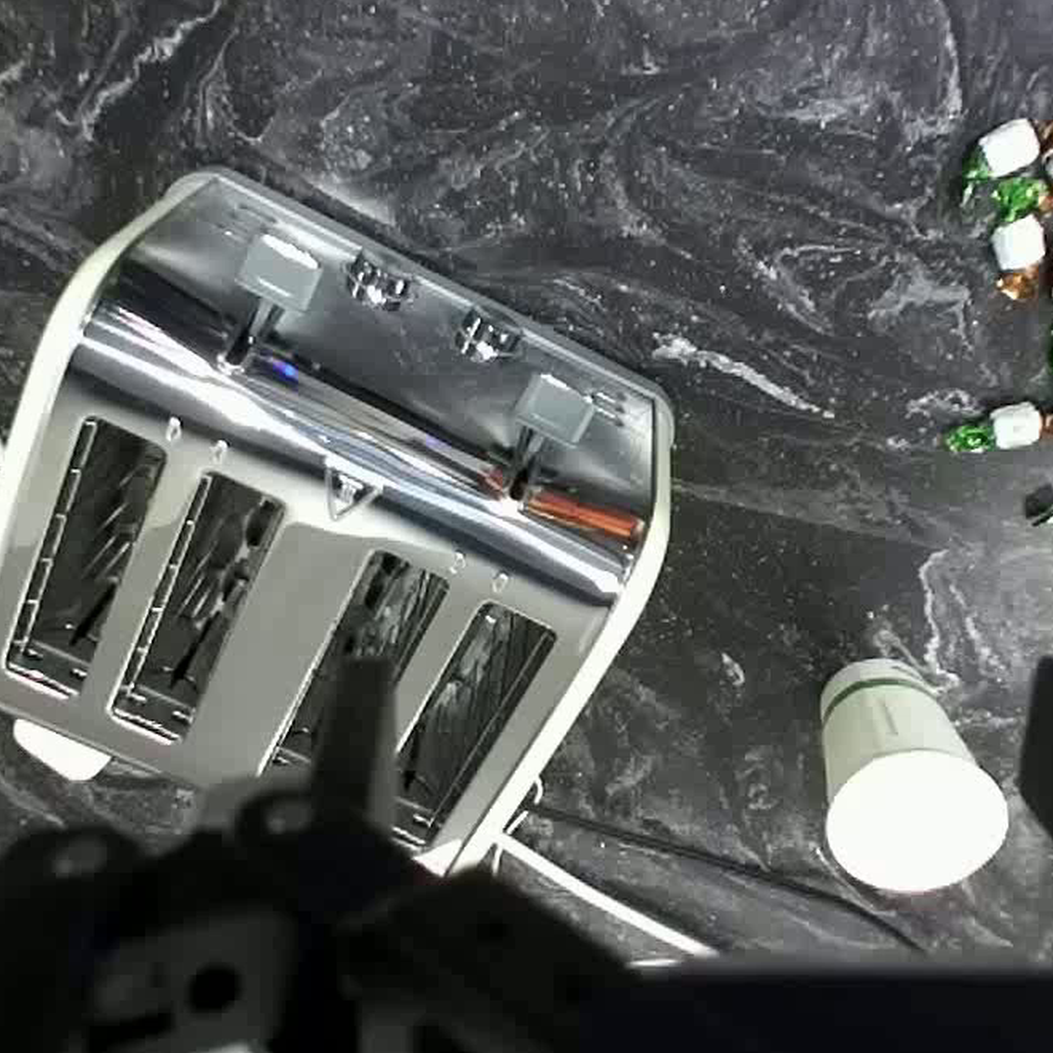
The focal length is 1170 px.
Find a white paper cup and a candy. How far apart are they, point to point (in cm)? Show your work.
White paper cup: pixel (919, 811), depth ≈ 58.7 cm
Candy: pixel (1005, 149), depth ≈ 53.1 cm
Gap across the image ≈ 31.3 cm
Depth gap = 58.7 - 53.1 = 5.6 cm
Distance = √(gap across the image² + depth gap²) = √(31.3² + 5.6²) = 31.8 cm
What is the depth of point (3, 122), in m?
0.582
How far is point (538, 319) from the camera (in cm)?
59.8
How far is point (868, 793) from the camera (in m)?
0.585
